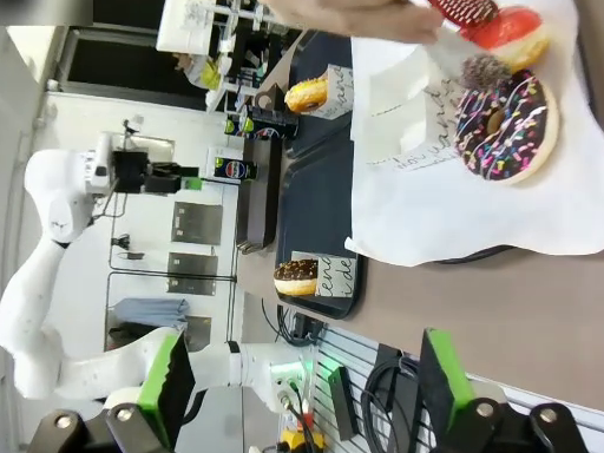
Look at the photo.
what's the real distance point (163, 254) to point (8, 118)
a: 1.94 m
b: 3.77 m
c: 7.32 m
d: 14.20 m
a
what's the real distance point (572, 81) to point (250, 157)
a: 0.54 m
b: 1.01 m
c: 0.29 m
b
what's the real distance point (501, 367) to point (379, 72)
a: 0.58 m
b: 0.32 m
b
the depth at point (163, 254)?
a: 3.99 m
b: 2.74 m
a
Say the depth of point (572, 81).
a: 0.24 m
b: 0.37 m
a
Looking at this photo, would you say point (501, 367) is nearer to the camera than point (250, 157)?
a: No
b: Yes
b
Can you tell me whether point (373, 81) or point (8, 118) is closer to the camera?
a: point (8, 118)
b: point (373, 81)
b
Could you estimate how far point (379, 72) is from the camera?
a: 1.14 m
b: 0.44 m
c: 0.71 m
b
